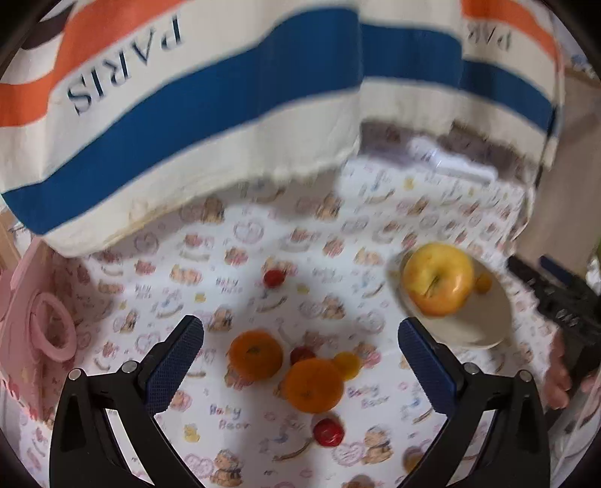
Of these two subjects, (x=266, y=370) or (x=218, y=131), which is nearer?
(x=218, y=131)

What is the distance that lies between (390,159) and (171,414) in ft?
1.27

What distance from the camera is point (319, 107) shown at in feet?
0.39

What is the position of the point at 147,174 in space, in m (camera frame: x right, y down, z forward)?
(-0.129, -0.065, 0.158)

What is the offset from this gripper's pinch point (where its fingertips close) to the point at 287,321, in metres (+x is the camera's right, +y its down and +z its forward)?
(-0.012, 0.045, 0.121)

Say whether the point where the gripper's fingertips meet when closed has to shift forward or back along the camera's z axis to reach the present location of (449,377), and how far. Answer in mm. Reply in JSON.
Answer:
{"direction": "back", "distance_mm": 74}

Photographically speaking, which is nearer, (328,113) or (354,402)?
(328,113)

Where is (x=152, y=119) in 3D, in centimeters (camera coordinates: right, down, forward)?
(-11.9, -10.6, 13.7)

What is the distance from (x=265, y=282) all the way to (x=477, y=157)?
482mm

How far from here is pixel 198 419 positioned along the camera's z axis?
0.509 feet

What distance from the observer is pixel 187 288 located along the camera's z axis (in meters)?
0.28

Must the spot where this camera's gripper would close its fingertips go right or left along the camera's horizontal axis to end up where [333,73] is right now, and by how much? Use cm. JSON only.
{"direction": "right", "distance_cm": 2.1}

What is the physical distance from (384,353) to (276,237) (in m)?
0.18

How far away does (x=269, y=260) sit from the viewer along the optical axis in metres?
0.31

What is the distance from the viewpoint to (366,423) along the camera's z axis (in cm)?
15.9

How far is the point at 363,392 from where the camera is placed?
0.18 metres

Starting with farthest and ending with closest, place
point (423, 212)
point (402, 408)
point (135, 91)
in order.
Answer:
point (423, 212) → point (402, 408) → point (135, 91)

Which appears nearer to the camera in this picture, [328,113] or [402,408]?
[328,113]

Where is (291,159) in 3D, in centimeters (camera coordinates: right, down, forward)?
(-0.5, -5.9, 14.2)

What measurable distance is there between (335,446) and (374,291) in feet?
0.65

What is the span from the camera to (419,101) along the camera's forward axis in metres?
0.16

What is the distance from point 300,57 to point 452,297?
0.25 metres

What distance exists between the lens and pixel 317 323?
0.25 metres

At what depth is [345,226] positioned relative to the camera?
28.5 cm

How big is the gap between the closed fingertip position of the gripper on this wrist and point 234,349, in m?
0.09

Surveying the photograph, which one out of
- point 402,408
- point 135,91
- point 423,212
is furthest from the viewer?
point 423,212

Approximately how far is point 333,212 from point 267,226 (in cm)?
7.9
